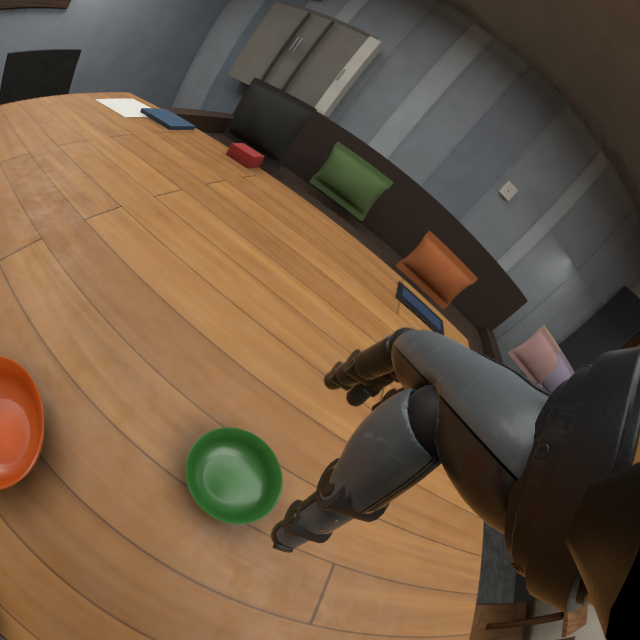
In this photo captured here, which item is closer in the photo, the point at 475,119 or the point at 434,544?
the point at 434,544

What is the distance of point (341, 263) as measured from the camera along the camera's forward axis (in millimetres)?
758

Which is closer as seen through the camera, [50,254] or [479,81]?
[50,254]

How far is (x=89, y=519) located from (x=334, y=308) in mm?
558

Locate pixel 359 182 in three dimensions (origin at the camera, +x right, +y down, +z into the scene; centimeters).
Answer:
(30.2, -105.0, 193.4)

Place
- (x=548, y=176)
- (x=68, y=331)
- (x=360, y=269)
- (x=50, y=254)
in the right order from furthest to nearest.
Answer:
(x=548, y=176)
(x=360, y=269)
(x=50, y=254)
(x=68, y=331)

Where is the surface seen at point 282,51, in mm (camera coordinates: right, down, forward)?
(-383, -2740, 1879)

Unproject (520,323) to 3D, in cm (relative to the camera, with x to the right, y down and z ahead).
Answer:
(250.8, 4.4, 285.6)

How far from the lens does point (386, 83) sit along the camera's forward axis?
2.05 metres

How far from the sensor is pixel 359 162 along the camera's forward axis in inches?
75.03

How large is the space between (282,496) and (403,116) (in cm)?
308.5

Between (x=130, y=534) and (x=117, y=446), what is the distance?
95mm

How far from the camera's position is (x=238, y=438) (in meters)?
0.29

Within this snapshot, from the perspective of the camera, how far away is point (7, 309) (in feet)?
0.63

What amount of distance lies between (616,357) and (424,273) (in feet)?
6.36

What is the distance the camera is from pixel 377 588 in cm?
24.7

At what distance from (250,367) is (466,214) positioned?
2.94m

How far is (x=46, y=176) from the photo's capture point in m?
0.33

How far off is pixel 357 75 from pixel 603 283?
3.71 m

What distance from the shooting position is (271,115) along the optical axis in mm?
1606

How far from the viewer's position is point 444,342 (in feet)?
0.32

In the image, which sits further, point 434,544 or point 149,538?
point 434,544

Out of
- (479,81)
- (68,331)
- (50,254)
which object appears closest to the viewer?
(68,331)
